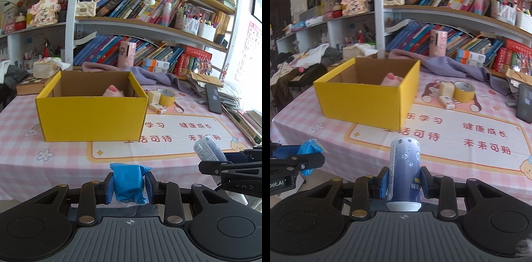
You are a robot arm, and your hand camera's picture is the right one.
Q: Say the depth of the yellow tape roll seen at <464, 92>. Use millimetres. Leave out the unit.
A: 451
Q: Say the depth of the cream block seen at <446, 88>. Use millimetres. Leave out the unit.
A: 459
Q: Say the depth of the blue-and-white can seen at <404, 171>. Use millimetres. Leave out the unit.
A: 127
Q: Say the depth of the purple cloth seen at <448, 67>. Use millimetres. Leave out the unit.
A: 618
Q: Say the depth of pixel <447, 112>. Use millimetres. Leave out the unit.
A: 432
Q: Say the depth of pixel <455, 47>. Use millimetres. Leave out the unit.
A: 683
